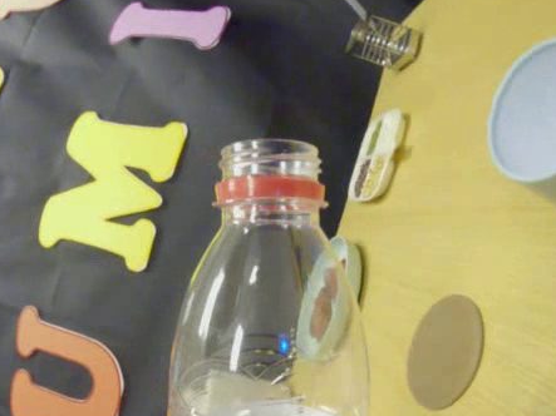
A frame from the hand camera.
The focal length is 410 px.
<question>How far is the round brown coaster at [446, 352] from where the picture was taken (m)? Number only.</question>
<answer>0.271</answer>
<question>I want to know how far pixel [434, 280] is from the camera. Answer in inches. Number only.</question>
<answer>13.2</answer>
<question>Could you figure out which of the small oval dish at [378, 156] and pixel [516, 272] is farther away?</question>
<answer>small oval dish at [378, 156]</answer>
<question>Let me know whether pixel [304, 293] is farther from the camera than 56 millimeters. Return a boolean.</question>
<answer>true</answer>
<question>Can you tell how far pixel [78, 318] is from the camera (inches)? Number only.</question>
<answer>30.6</answer>
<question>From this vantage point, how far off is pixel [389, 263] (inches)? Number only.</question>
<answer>17.4</answer>
